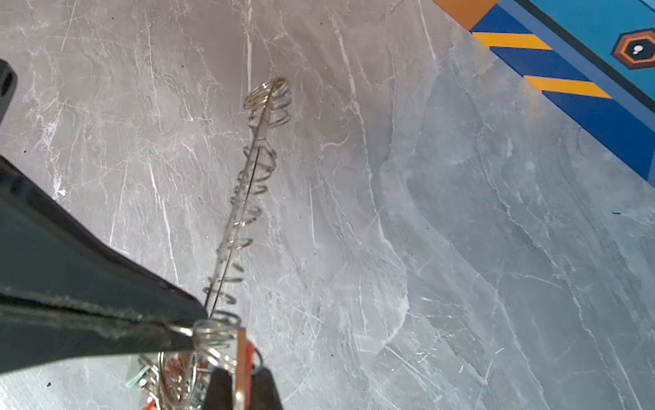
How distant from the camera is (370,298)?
17.45 inches

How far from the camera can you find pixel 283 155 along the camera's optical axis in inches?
17.56

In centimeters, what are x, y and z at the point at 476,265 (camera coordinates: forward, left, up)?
(49.1, -15.4, -5.8)

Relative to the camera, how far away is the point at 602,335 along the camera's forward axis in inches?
20.41

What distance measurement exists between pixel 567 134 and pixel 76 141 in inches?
23.33

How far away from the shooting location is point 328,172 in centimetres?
45.9

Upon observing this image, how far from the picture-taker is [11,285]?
0.229ft

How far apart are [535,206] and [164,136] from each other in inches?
17.13

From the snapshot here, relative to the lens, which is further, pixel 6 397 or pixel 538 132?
pixel 538 132

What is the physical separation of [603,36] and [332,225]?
35.2 centimetres

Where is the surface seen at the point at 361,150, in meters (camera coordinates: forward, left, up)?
(0.479, -0.035, 0.061)

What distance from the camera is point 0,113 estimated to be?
0.106m

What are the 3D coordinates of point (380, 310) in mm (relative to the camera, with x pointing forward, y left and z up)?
(444, -48, -98)

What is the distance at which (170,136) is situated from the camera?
40.9cm

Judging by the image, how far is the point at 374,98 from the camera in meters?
0.501

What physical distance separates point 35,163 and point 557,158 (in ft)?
1.993

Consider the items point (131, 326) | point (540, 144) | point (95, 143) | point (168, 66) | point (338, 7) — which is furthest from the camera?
point (540, 144)

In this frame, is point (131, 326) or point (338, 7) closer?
point (131, 326)

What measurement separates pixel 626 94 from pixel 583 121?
57mm

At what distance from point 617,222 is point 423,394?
315 mm

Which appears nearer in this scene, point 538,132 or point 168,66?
point 168,66

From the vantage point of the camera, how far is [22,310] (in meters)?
0.074

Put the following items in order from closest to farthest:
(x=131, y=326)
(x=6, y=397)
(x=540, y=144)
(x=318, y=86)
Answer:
1. (x=131, y=326)
2. (x=6, y=397)
3. (x=318, y=86)
4. (x=540, y=144)
